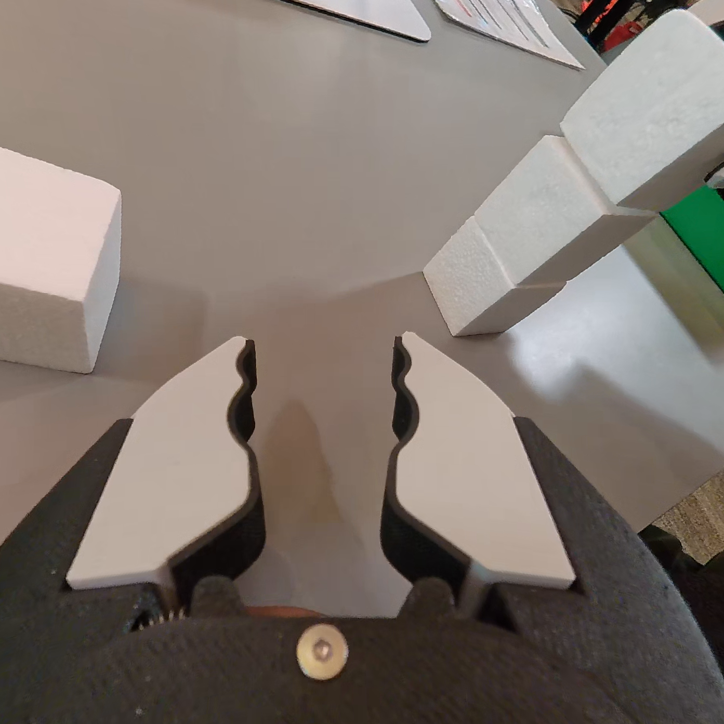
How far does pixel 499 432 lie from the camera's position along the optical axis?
90 millimetres

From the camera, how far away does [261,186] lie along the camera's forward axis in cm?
23.9

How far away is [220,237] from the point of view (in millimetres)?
209

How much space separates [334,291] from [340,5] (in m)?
0.330

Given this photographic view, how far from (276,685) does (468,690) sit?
0.070 ft

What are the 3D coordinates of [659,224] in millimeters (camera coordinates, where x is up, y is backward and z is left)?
(155, -502, -331)

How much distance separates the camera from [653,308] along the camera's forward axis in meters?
0.394

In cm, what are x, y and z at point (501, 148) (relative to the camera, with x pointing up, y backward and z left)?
(20.2, -41.0, -12.9)

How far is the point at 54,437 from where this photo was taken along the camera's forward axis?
5.35 inches

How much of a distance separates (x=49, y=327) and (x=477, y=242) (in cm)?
20.1

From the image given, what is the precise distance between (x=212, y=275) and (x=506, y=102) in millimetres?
429

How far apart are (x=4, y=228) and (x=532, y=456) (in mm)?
148

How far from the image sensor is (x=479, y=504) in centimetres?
7.4

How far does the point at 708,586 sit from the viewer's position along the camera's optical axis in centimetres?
28.1

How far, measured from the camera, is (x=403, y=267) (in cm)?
26.4

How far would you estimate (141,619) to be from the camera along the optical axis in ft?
0.183

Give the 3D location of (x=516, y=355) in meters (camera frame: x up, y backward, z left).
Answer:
(0.004, -0.275, -0.096)
